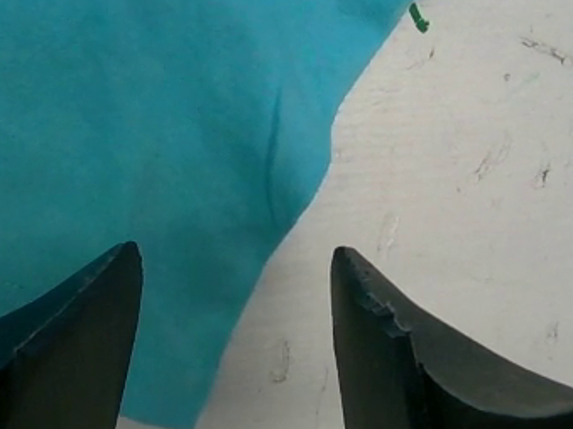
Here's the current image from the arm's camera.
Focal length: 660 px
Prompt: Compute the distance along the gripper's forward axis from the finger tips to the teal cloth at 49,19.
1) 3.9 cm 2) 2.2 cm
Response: 1

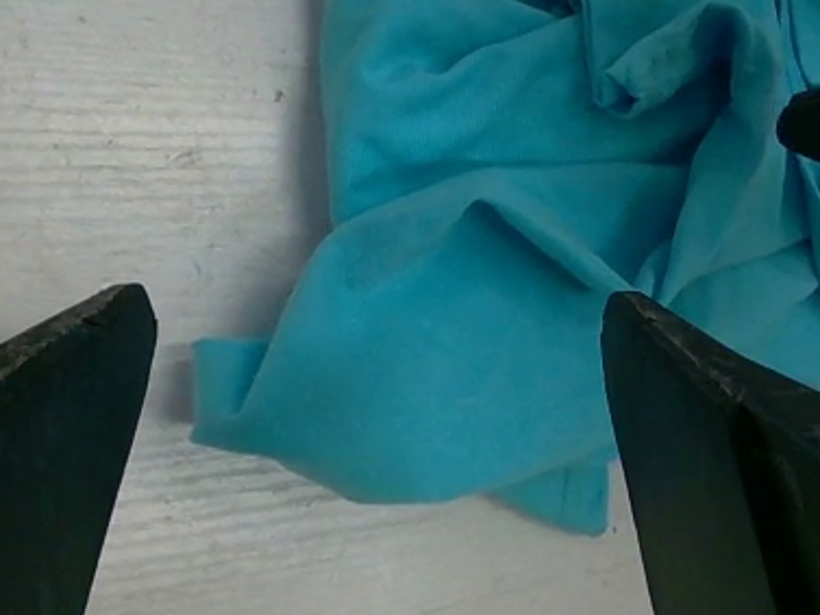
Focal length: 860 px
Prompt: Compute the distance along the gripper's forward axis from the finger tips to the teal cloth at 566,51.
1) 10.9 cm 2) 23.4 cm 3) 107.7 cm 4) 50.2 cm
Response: 1

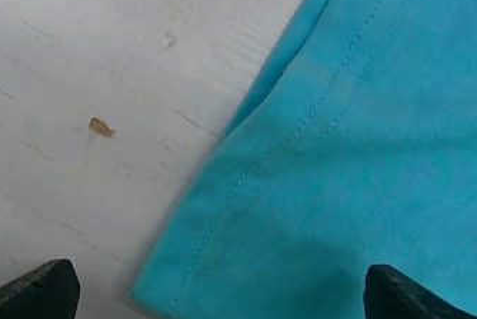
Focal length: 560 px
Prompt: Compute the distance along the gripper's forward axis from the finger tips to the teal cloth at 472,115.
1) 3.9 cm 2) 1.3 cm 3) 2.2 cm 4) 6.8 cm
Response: 1

